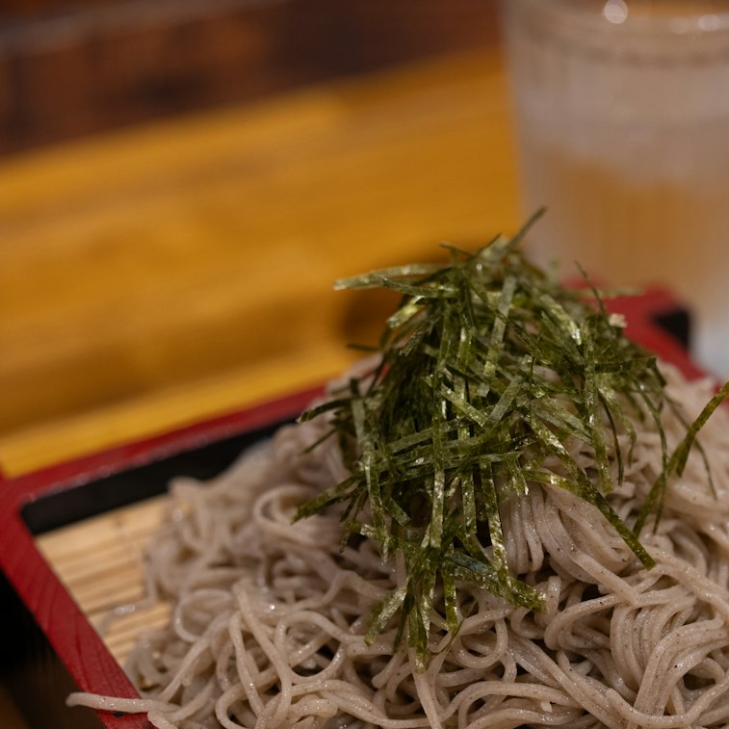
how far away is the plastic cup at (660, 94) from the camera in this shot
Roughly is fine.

54 cm

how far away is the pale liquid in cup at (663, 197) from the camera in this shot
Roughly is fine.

56 cm

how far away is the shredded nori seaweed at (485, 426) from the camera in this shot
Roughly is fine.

43 cm

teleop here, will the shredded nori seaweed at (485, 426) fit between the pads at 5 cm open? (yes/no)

no

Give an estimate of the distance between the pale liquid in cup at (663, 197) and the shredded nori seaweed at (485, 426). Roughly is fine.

15 cm

